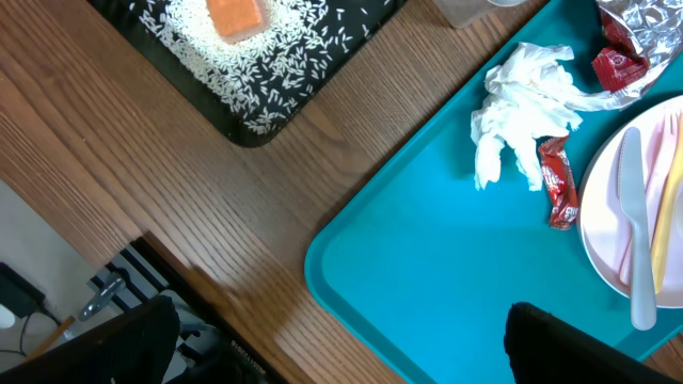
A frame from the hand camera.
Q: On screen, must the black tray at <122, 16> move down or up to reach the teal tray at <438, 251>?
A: down
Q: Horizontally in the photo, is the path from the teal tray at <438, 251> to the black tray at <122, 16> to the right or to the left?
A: left
